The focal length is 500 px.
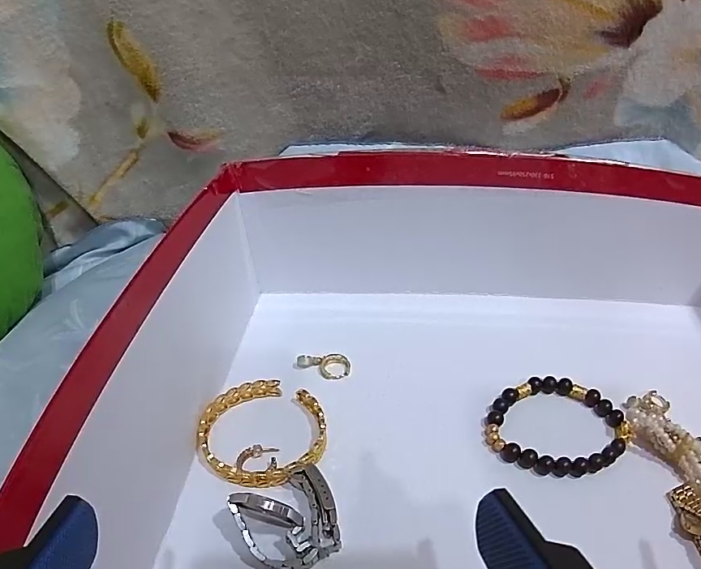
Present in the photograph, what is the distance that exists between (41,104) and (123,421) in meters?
0.312

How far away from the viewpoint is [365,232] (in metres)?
0.280

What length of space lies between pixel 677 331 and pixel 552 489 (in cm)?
14.7

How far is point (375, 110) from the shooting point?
0.358 m

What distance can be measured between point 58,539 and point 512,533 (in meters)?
0.092

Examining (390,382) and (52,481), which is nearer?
(52,481)

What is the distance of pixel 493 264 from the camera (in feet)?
0.921

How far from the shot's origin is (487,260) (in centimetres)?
28.0

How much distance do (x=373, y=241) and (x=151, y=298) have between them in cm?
13.6

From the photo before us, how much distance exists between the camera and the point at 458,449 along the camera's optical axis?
208 millimetres

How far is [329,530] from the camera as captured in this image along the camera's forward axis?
0.574ft

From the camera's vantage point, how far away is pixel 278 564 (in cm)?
16.3

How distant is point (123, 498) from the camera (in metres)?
0.151

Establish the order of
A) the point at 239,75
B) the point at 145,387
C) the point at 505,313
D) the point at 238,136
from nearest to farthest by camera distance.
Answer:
the point at 145,387
the point at 505,313
the point at 239,75
the point at 238,136

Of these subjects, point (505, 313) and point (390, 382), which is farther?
point (505, 313)

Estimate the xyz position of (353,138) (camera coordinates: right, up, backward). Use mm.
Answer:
(4, 113, -374)

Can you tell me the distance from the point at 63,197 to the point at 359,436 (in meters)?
0.349

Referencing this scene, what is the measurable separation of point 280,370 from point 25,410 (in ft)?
0.506

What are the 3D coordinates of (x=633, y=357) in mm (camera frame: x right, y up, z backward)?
(158, -35, -244)

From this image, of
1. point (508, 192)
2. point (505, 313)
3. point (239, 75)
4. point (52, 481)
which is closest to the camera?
point (52, 481)

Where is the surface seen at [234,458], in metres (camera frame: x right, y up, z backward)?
(-0.051, -0.077, -0.208)

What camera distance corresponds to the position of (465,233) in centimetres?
27.4

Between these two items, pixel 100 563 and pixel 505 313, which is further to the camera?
pixel 505 313
